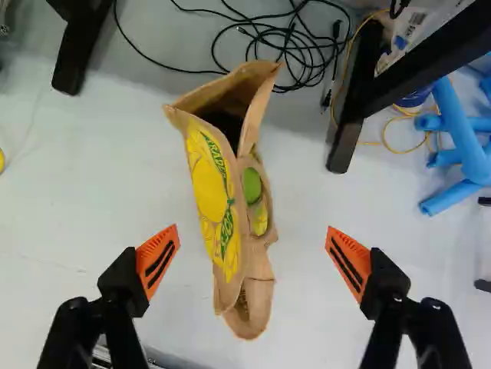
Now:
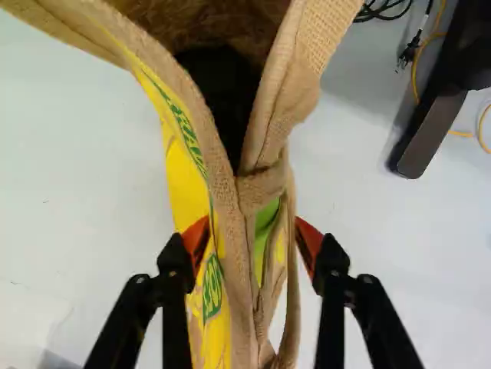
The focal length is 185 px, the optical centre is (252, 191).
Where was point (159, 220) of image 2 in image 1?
[187, 214]
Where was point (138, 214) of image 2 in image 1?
[173, 211]
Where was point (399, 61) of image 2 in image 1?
[321, 108]
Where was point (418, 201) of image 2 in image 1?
[353, 188]
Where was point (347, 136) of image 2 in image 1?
[298, 152]
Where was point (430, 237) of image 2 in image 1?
[368, 212]
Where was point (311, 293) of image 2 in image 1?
[292, 259]
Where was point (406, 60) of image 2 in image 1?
[326, 106]
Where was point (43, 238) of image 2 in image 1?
[109, 234]
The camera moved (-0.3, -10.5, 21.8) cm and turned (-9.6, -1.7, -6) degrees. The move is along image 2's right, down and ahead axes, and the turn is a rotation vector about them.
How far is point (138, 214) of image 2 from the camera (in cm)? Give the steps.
Same point in image 1: (173, 211)
Lens distortion: small
Corrected for the turn = (173, 211) rotated by (9.6, 1.7, 6) degrees = (179, 172)
Parallax in y = 172 - 214 = -42 px
Pixels from centre = 172 - 191 = -19 px
Depth = (focal length * move down - pixels from centre * move ahead) / parallax = (185 * (-10.5) - (-19) * 21.8) / (-42) = (-1942.5 - (-414.2)) / (-42) = -1528.3 / (-42) = 36.4 cm
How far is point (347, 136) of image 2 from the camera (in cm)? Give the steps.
Same point in image 1: (298, 152)
Lens distortion: small
Corrected for the turn = (298, 152) rotated by (9.6, 1.7, 6) degrees = (312, 123)
Parallax in x = 312 - 347 = -35 px
Pixels from centre = 312 - 252 = 60 px
Depth = (focal length * move right - pixels from centre * move ahead) / parallax = (185 * (-0.3) - 60 * 21.8) / (-35) = (-55.5 - 1308) / (-35) = -1363.5 / (-35) = 39.0 cm
